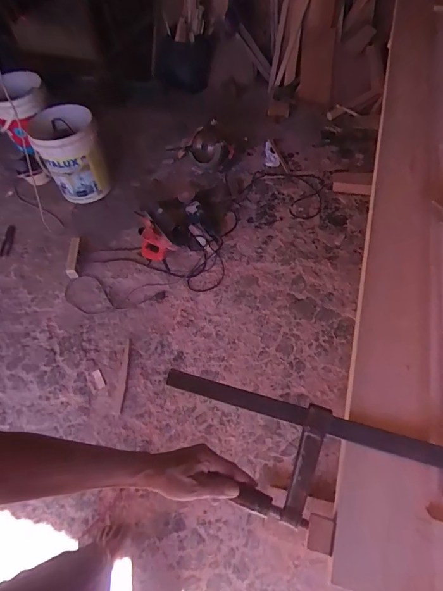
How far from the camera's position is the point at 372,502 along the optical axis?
0.480 m

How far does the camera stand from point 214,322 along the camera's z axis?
1476 mm

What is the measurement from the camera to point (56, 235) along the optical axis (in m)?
1.697

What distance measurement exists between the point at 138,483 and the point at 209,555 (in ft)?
2.591

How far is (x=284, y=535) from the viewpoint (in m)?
1.089

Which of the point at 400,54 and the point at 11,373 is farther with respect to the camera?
the point at 11,373

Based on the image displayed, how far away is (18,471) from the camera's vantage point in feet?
1.479

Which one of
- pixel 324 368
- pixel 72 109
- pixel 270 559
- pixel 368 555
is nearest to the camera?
pixel 368 555

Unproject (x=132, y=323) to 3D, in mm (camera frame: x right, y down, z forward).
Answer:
(-363, 113, 1495)

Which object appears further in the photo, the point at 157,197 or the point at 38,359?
the point at 157,197

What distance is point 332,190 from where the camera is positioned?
6.038 feet

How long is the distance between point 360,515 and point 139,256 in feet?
4.464

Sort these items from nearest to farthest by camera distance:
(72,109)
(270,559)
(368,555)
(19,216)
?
1. (368,555)
2. (270,559)
3. (72,109)
4. (19,216)

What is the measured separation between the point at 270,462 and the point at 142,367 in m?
0.570

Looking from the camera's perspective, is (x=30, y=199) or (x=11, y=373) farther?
(x=30, y=199)

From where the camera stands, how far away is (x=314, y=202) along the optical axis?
1.780 m

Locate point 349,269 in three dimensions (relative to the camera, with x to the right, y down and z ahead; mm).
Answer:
(555, -111, 1584)

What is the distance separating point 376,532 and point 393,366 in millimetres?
234

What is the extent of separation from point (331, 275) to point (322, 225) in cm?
30.3

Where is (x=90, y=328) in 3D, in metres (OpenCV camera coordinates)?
(-0.534, 0.135, 1.488)

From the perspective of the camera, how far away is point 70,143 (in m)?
1.523

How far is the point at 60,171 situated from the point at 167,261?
0.627m

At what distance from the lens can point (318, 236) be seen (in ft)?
5.536
